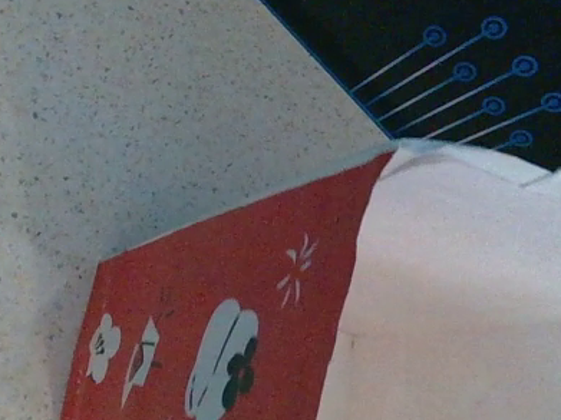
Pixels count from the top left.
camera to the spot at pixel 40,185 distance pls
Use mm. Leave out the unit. 343
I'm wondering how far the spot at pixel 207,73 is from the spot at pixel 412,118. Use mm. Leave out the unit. 190
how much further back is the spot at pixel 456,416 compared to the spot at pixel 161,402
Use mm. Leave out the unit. 146
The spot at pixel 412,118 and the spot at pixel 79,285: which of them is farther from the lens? spot at pixel 412,118
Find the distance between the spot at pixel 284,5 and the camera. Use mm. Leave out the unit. 482
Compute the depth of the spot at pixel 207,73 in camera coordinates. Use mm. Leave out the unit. 426
